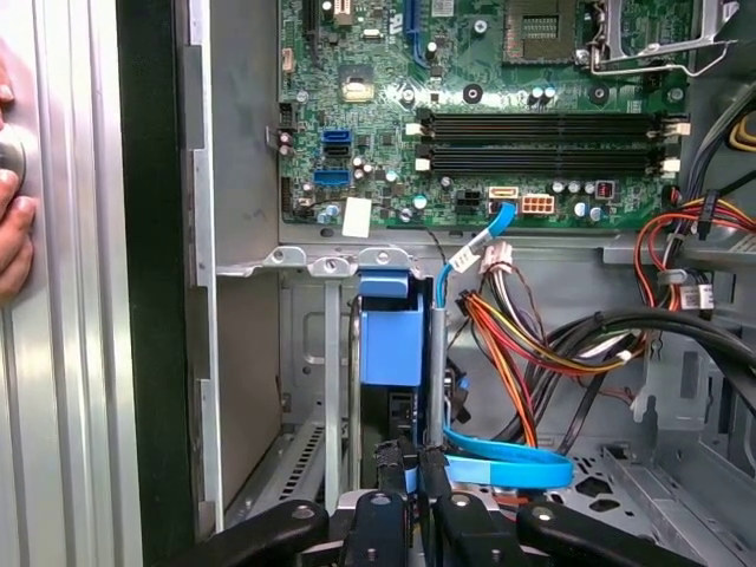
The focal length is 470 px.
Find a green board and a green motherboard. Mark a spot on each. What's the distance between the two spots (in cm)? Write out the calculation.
Green board: pixel (470, 58), depth: about 28.7 cm
Green motherboard: pixel (384, 77), depth: about 29.2 cm
Offset across the image: about 5.4 cm
Depth offset = 29.2 - 28.7 = 0.5 cm
Distance = sqrt(offset across the image^2 + depth offset^2) = sqrt(5.4^2 + 0.5^2) = 5.4 cm
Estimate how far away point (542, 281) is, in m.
0.31
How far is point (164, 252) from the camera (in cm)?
15.1
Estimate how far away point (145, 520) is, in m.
0.16
